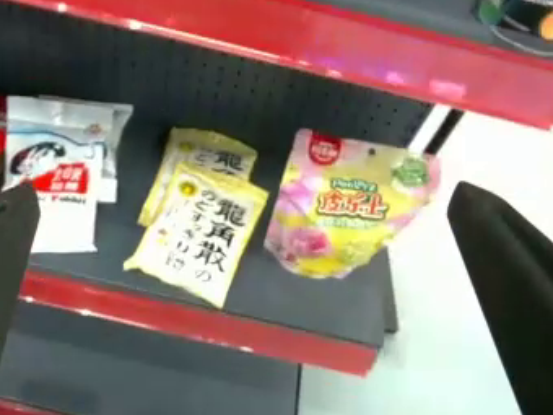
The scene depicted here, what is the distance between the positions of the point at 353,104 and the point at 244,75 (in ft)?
0.510

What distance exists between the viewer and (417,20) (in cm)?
33.5

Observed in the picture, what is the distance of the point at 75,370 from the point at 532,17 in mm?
908

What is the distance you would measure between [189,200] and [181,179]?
3.9 centimetres

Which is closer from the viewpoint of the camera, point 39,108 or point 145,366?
point 39,108

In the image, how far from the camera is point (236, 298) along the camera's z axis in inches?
25.91

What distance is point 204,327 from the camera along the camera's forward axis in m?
0.649

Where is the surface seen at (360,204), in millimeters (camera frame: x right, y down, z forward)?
(93, -2, 624)

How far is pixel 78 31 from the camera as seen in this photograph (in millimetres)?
699

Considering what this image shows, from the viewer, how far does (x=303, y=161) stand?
1.939 feet

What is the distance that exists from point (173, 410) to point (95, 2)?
83.0cm

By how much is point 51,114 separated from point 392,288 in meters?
0.975

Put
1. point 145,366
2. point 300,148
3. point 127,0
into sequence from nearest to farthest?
point 127,0, point 300,148, point 145,366

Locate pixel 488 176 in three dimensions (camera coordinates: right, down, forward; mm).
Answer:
(641, -91, 1745)

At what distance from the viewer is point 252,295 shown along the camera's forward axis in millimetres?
670

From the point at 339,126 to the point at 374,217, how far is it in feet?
0.664

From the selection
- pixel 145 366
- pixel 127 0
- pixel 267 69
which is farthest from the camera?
pixel 145 366

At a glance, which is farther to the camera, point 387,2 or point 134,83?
point 134,83

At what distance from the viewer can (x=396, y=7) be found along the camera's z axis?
1.100ft

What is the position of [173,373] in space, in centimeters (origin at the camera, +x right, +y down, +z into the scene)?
(-19.6, 32.0, 100.4)

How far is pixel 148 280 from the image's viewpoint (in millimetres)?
635

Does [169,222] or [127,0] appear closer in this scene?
[127,0]

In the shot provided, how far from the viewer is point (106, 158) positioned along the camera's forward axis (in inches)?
28.30
